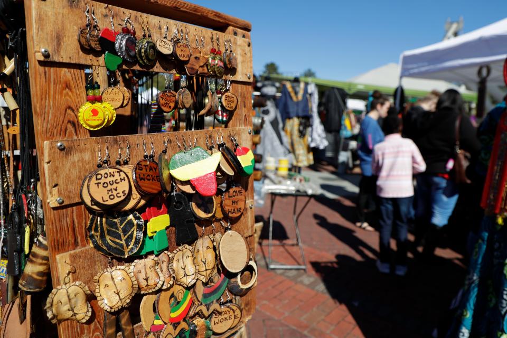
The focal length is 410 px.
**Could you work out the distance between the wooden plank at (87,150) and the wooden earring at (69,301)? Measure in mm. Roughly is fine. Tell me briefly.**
It's about 257 millimeters.

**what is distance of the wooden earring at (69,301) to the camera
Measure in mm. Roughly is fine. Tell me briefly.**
It's about 693 millimeters away.

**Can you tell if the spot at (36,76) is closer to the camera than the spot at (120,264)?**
yes

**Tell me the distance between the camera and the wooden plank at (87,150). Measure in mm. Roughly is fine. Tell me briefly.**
Maybe 694 millimeters.

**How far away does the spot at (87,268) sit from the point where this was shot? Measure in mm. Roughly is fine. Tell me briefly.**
Close to 720 millimeters.

